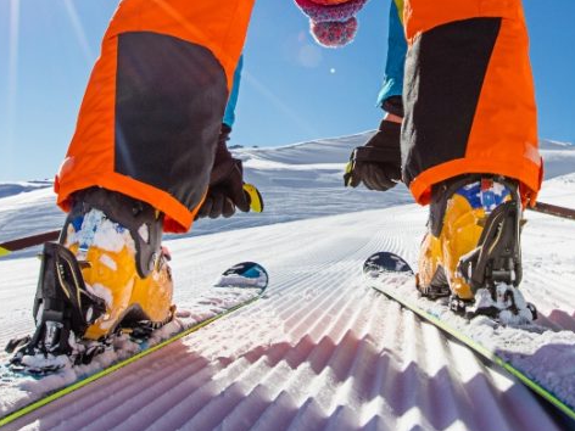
farther from lens, the ski boot at x=98, y=283 or the knit hat at x=330, y=6: The knit hat.
depth reading for the ski glove at x=224, y=183: 1.34m.
